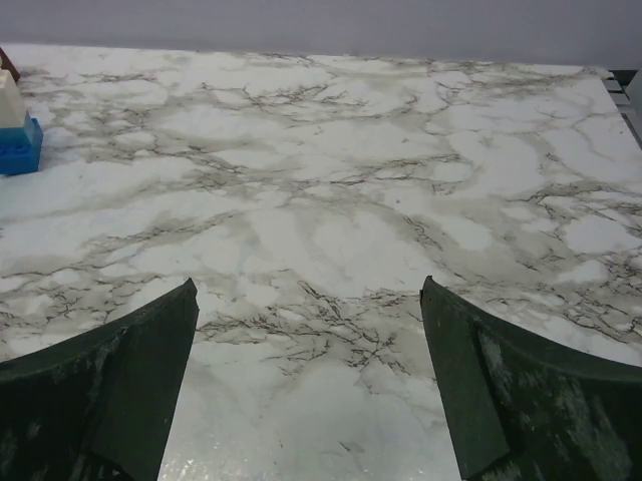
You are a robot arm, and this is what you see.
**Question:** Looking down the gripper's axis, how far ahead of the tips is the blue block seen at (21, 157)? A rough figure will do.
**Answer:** ~21 cm.

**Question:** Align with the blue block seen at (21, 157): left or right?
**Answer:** Left.

